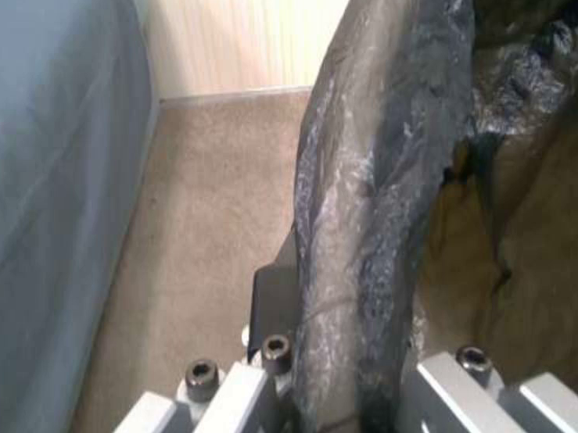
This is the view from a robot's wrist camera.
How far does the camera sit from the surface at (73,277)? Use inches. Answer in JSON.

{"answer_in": 15.9}

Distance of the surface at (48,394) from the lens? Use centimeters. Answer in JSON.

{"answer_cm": 34.9}

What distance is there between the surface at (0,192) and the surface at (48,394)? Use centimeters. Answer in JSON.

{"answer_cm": 14.7}

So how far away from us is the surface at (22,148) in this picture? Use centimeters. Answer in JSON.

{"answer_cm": 35.1}

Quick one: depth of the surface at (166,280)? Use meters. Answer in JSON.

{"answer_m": 0.611}

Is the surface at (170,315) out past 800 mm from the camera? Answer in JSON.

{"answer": false}

